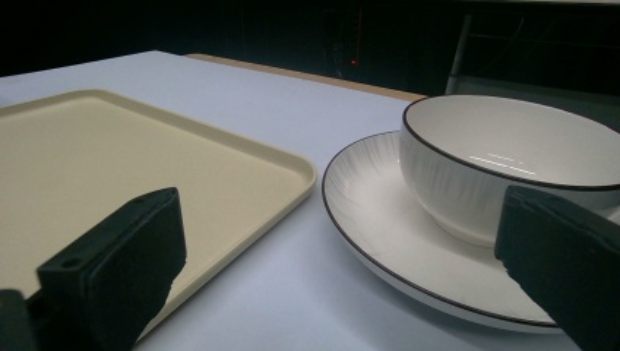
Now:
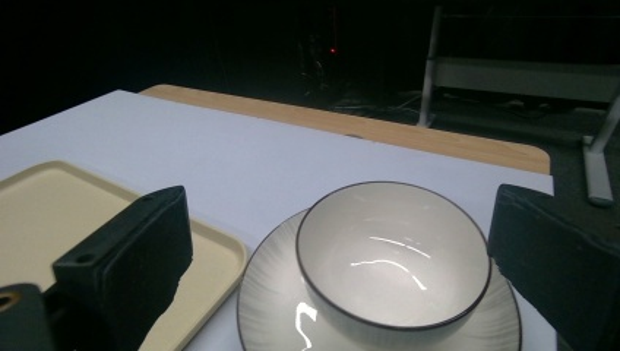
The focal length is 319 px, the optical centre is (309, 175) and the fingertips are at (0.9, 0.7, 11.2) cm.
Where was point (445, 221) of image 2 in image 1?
[559, 132]
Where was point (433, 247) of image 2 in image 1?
[540, 163]
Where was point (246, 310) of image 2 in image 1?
[334, 209]
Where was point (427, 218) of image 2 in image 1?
[534, 132]
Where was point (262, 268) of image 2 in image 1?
[341, 179]
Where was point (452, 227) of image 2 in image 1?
[570, 136]
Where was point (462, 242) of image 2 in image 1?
[586, 148]
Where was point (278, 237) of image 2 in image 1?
[354, 154]
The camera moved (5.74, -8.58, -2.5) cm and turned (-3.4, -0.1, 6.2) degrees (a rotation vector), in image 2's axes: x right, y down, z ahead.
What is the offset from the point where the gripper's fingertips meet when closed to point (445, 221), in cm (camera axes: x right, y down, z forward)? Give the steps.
Same point in image 1: (559, 132)
Lens distortion: small
Without the rotation = (559, 132) rotated by (3.4, 0.1, -6.2) degrees = (556, 85)
Disparity in y = 85 - 221 = -136 px
Pixels from centre = 85 - 175 = -90 px
Depth = (focal length * move down - pixels from centre * move ahead) / disparity = (319 * (-8.58) - (-90) * (-2.5)) / (-136) = (-2737.02 - 225) / (-136) = -2962.02 / (-136) = 21.8 cm
Right of the camera = (x - centre x) * depth / focal length = (445 - 309) * 21.8 / 319 = 9.3 cm
Down from the camera = (y - centre y) * depth / focal length = (221 - 175) * 21.8 / 319 = 3.1 cm
From the fingertips = (right, down, depth) - fingertips = (9.3, 3.1, 21.8) - (0.9, 0.7, 11.2) = (8.4, 2.4, 10.6) cm
If I closed now, would that point be between the fingertips? no
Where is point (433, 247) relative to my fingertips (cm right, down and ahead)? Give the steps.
Same point in image 1: (540, 163)
Lens distortion: small
Without the rotation = (540, 163) rotated by (3.4, 0.1, -6.2) degrees = (539, 119)
Disparity in y = 119 - 247 = -128 px
Pixels from centre = 119 - 175 = -56 px
Depth = (focal length * move down - pixels from centre * move ahead) / disparity = (319 * (-8.58) - (-56) * (-2.5)) / (-128) = (-2737.02 - 140) / (-128) = -2877.02 / (-128) = 22.5 cm
Right of the camera = (x - centre x) * depth / focal length = (433 - 309) * 22.5 / 319 = 8.7 cm
Down from the camera = (y - centre y) * depth / focal length = (247 - 175) * 22.5 / 319 = 5.1 cm
From the fingertips = (right, down, depth) - fingertips = (8.7, 5.1, 22.5) - (0.9, 0.7, 11.2) = (7.8, 4.4, 11.3) cm
If I closed now, would that point be between the fingertips? no
